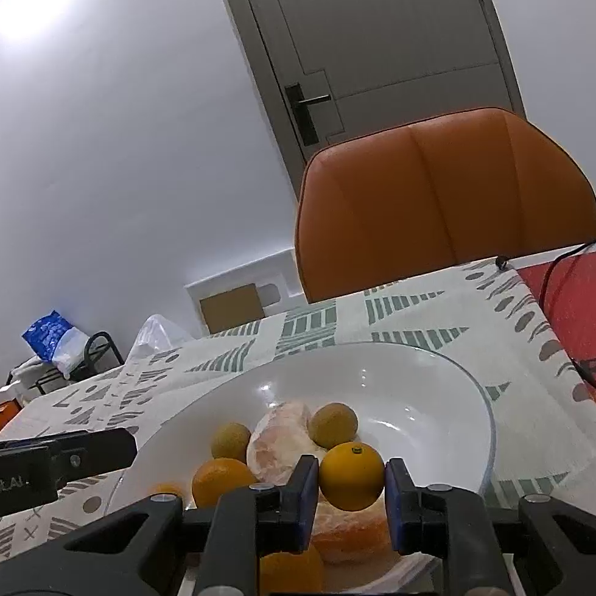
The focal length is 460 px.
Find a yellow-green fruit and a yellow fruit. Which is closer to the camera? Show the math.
Yellow-green fruit: pixel (333, 427), depth ≈ 24.5 cm
Yellow fruit: pixel (350, 471), depth ≈ 13.2 cm
Compare the depths: 13.2 < 24.5
Closer to the camera: yellow fruit
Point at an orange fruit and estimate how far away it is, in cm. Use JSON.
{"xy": [286, 573], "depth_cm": 14.8}
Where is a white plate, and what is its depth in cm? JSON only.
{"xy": [418, 405], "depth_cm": 23.9}
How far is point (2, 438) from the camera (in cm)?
46.7
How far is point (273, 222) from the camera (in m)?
1.590
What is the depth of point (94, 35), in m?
1.200
